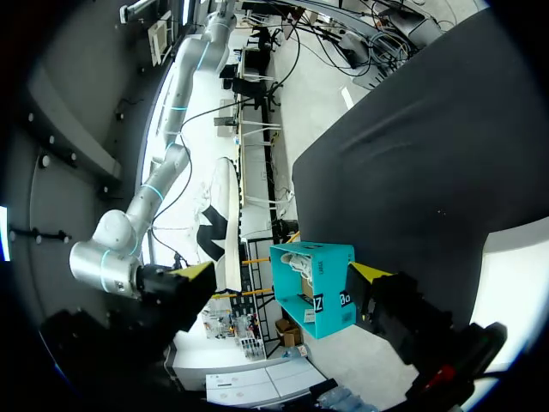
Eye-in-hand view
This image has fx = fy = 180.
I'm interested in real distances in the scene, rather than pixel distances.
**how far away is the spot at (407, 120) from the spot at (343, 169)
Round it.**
27 cm.

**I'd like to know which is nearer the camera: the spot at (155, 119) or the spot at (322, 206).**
The spot at (322, 206).

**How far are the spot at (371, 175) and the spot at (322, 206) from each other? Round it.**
27 cm.

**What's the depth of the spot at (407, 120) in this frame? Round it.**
30 cm.

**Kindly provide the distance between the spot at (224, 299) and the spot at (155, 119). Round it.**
363 cm.

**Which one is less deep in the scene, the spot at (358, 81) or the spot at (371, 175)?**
The spot at (371, 175).

